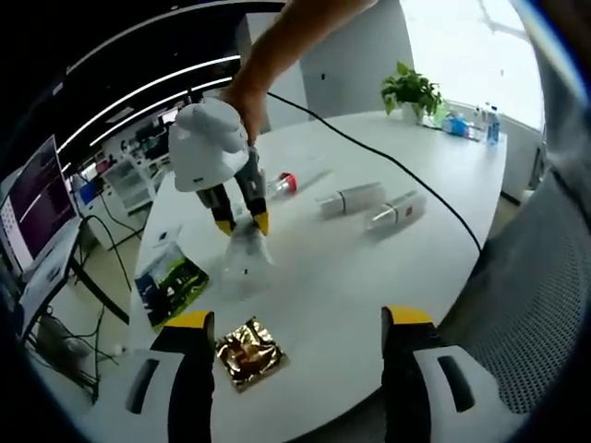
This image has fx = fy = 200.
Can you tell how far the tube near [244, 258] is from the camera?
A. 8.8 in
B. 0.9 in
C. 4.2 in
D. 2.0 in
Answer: A
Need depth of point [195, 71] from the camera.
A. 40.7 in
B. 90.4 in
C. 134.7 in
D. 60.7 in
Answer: C
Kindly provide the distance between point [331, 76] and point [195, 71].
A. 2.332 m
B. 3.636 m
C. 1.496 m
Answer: B
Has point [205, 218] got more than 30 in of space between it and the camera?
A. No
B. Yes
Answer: A
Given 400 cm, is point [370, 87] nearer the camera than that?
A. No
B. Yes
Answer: B
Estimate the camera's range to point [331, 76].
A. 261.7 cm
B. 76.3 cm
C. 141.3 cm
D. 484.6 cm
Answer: A
